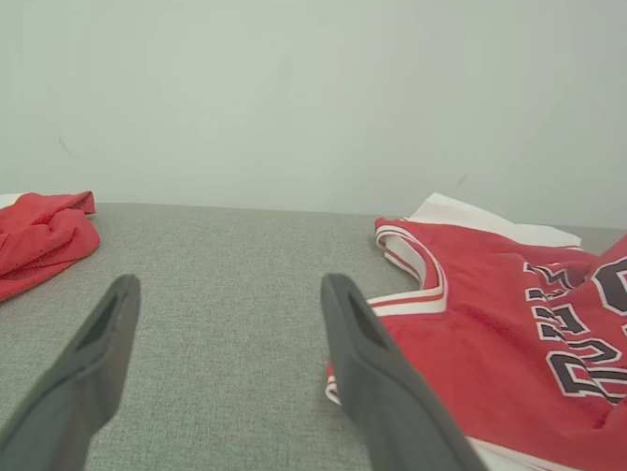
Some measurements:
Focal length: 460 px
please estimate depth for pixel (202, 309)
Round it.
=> 12 in
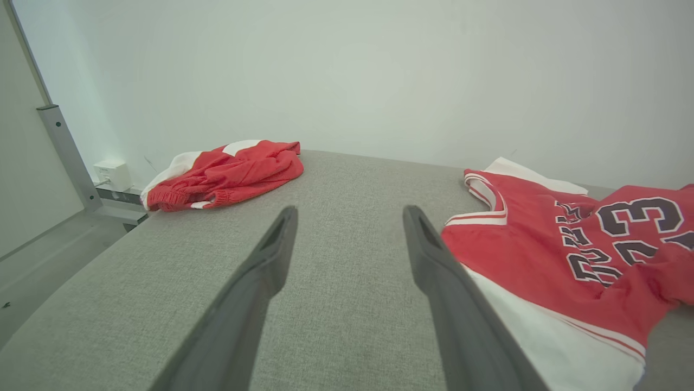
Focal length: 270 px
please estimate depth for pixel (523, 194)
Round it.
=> 14 in
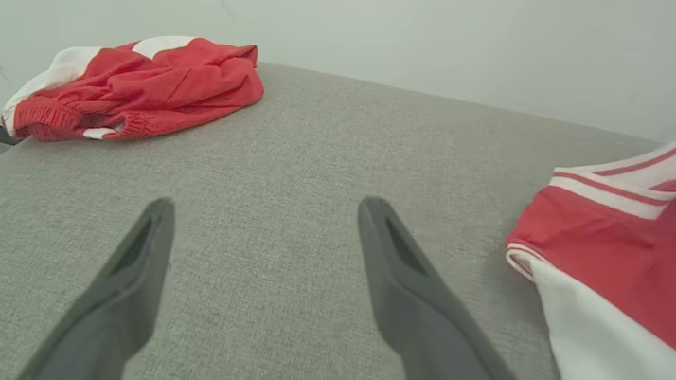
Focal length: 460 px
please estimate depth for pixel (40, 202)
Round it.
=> 10 in
